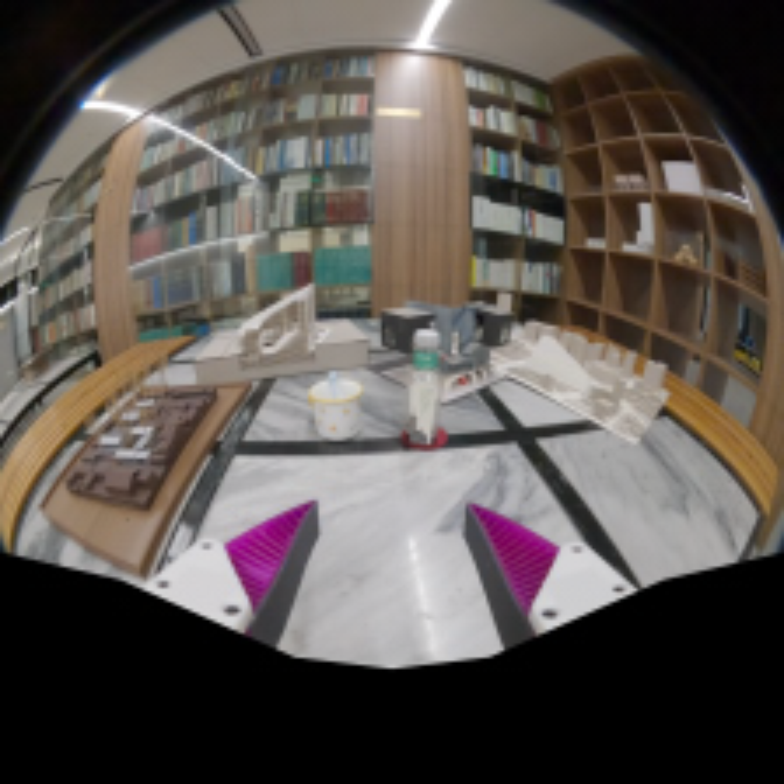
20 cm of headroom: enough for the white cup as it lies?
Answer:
yep
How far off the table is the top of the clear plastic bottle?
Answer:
~20.1 cm
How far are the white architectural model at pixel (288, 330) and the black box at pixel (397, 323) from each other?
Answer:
~36.5 cm
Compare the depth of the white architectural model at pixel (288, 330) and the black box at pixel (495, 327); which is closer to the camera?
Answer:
the black box
